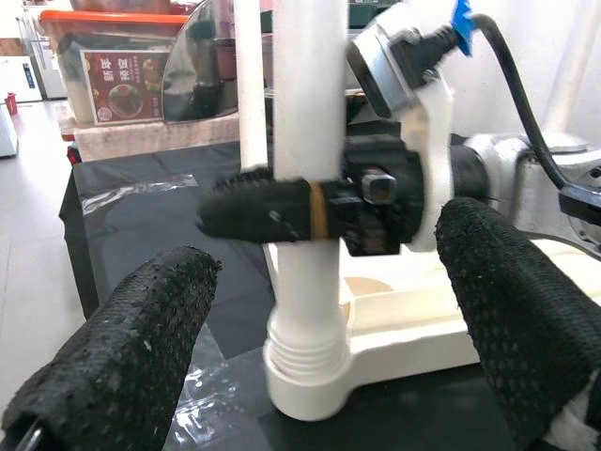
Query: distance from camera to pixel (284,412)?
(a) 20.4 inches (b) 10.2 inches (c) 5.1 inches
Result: b
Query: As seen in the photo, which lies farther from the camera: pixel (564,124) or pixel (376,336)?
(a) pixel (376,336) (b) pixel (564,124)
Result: b
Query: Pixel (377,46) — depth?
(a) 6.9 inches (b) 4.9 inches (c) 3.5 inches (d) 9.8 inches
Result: a
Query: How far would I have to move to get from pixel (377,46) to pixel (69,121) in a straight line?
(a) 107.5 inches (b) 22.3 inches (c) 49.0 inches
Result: c
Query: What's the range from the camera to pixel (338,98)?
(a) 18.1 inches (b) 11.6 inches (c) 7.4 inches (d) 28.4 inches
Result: c
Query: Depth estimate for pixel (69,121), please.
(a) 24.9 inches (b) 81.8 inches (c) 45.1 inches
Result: c
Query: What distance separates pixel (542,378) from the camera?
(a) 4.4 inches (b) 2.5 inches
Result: b
